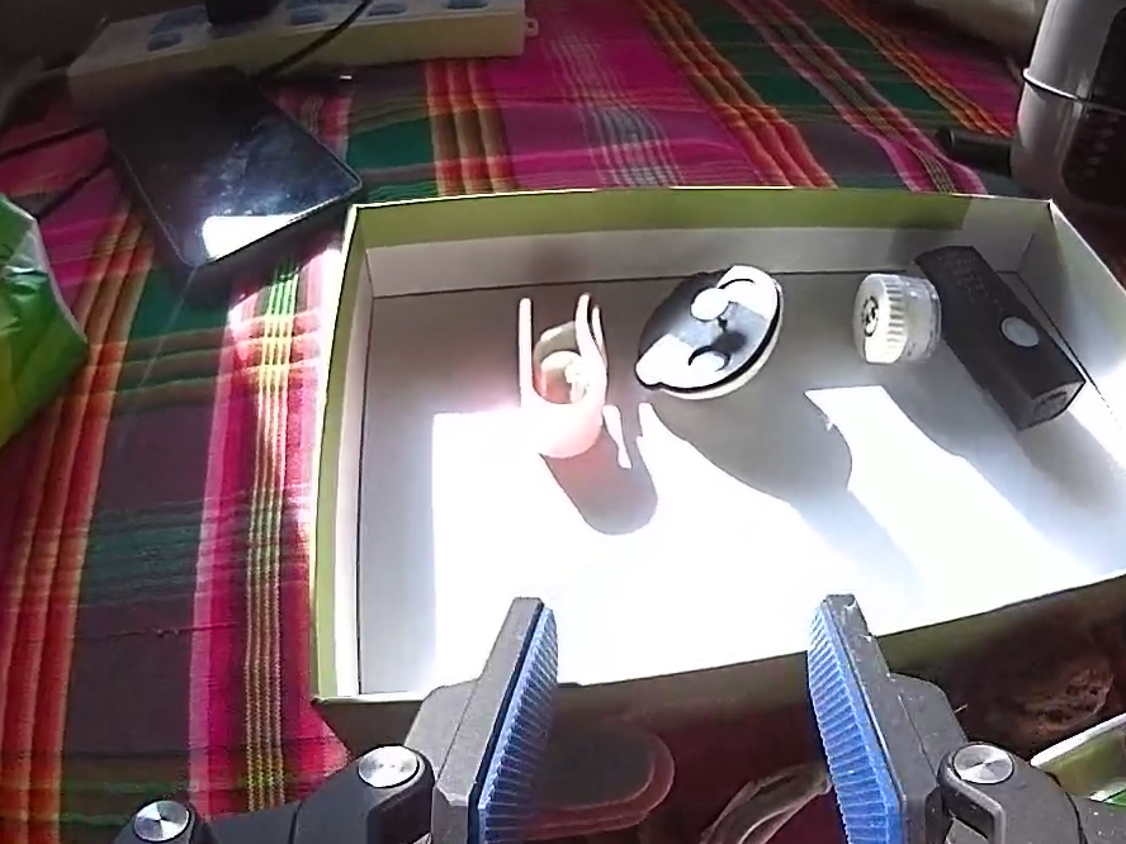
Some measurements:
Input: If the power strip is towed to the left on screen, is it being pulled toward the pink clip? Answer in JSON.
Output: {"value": "no"}
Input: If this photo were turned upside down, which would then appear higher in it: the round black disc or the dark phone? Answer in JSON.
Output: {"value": "the round black disc"}
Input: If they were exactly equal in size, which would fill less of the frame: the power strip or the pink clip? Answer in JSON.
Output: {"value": "the power strip"}
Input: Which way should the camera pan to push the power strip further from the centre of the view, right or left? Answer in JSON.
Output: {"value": "right"}
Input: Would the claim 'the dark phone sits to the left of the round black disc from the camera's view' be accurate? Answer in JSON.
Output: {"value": "yes"}
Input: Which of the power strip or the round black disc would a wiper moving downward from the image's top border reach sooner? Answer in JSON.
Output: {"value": "the power strip"}
